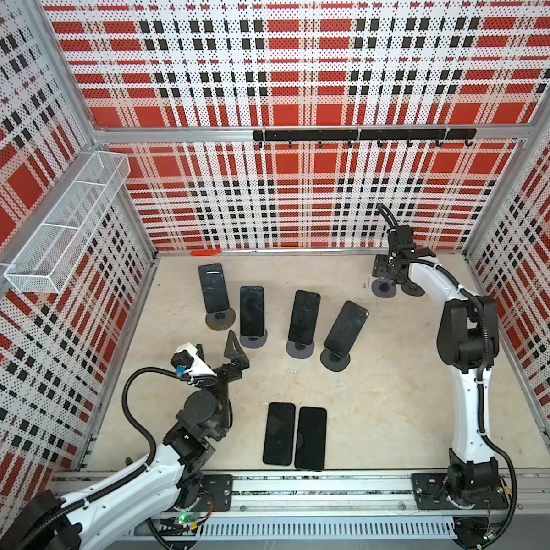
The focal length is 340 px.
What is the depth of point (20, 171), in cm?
68.9
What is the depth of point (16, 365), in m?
0.679
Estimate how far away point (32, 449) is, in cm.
71.6
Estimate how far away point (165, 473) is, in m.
0.560
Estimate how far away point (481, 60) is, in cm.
79.3
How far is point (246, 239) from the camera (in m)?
1.265
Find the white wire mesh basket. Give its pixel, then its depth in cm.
(41, 261), 69.5 cm
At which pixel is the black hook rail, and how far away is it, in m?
(289, 136), 0.890 m
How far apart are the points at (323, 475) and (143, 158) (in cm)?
98.2
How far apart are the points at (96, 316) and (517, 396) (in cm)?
119.9
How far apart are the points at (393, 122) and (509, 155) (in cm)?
37.1
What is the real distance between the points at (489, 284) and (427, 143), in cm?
53.9
